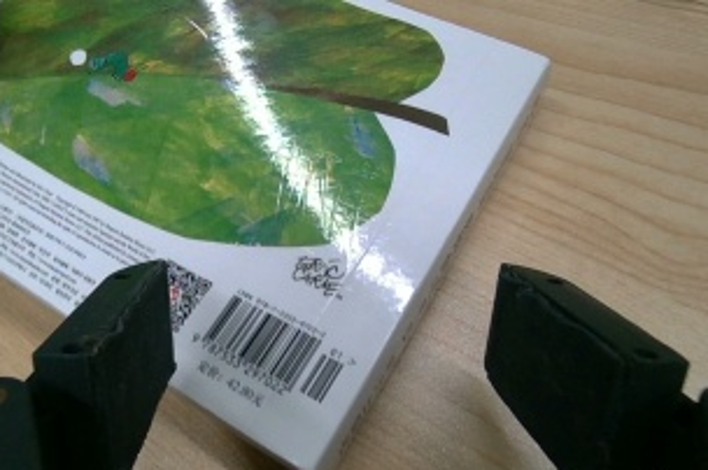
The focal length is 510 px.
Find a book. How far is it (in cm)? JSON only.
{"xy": [262, 143], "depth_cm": 12.8}
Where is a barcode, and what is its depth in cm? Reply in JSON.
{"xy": [252, 338], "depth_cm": 9.9}
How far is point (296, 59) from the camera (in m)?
0.145
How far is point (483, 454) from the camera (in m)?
0.105
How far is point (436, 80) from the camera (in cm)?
13.1
